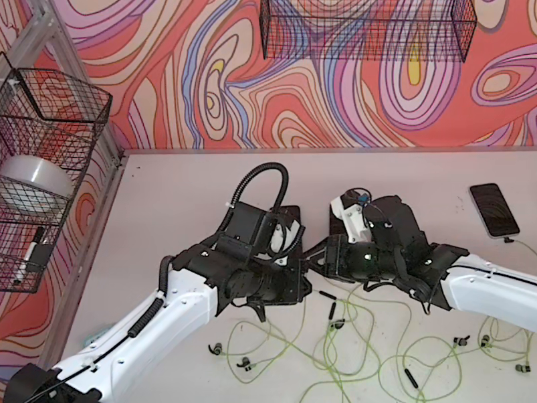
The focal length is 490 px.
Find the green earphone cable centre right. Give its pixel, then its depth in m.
(402, 354), 0.899 m
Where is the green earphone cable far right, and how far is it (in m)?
(521, 364), 0.886 m
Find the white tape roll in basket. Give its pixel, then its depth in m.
(41, 172), 0.754 m
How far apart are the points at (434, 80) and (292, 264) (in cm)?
60.4
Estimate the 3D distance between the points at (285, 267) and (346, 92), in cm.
53.7
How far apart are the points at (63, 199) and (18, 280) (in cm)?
13.0
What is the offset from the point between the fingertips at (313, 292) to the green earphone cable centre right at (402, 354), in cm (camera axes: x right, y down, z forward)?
16.2, 12.7, 7.3
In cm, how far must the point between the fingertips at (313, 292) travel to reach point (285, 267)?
10.2
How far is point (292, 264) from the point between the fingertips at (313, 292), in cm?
10.6
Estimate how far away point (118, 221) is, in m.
1.118
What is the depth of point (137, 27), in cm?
101.0
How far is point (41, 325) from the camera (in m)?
0.968
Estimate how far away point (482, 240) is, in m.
1.060
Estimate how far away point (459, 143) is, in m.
1.261
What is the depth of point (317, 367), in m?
0.882
